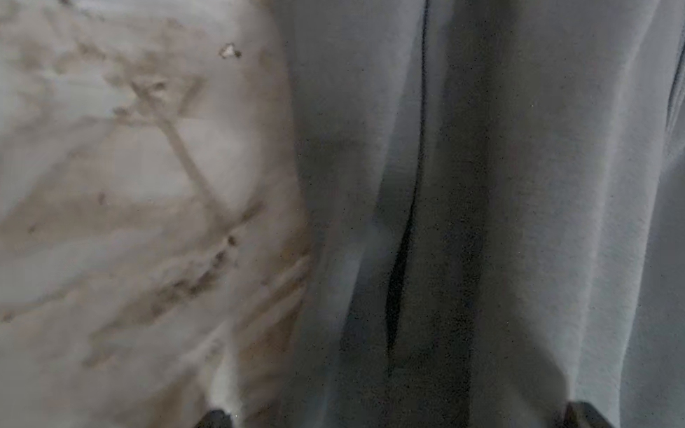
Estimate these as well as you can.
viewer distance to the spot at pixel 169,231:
0.099 m
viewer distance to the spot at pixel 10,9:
0.080 m
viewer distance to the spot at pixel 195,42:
0.097 m
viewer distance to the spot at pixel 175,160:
0.098 m
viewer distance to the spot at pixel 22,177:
0.084 m
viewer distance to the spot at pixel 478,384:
0.100 m
